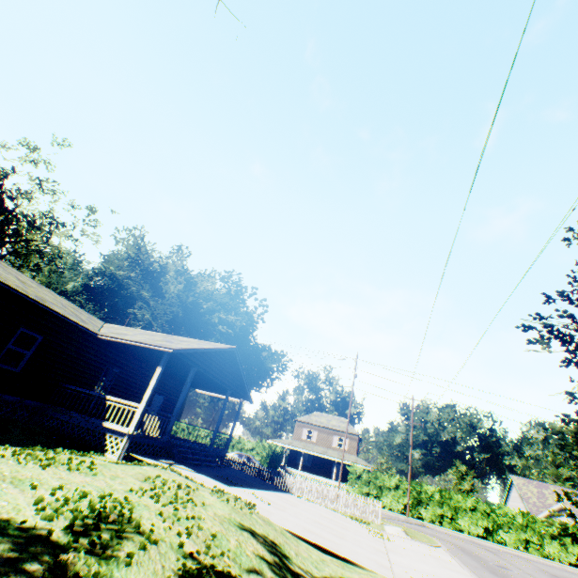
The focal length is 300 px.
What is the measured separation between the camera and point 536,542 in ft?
92.6

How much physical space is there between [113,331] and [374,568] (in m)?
15.9

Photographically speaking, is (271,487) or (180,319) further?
(180,319)

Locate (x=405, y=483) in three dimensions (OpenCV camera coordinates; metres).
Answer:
(12.60, 21.05, 32.41)

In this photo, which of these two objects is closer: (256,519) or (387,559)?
(256,519)

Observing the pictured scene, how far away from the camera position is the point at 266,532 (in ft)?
25.1

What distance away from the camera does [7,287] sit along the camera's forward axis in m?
10.9

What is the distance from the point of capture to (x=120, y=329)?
1908 cm

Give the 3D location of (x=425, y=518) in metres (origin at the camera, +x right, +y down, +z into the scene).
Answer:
(14.04, 23.64, 30.90)

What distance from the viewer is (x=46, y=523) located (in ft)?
14.0

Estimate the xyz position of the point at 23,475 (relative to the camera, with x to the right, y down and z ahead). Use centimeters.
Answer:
(-489, 345, 563)

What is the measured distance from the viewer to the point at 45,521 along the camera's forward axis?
14.1ft

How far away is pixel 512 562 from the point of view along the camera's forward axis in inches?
758

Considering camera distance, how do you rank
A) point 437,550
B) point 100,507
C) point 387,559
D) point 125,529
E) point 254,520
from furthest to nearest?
point 437,550 → point 387,559 → point 254,520 → point 100,507 → point 125,529

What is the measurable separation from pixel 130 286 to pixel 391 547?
214 feet

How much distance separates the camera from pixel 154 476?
8845mm

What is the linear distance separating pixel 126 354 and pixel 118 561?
15.7 metres

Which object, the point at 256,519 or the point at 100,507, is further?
the point at 256,519

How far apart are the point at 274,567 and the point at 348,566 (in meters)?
4.01

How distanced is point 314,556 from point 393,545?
7.85 meters

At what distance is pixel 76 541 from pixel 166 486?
452 cm

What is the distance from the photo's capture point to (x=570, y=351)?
15.4ft

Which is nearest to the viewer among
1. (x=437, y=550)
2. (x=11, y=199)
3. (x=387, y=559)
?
(x=387, y=559)
